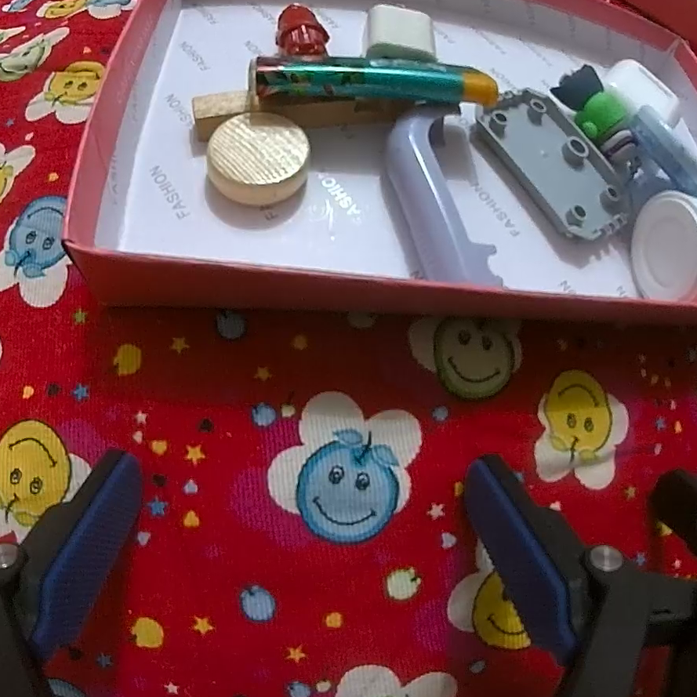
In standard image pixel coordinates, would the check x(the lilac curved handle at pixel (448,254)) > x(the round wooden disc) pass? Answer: Yes.
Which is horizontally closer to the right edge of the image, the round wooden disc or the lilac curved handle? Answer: The lilac curved handle.
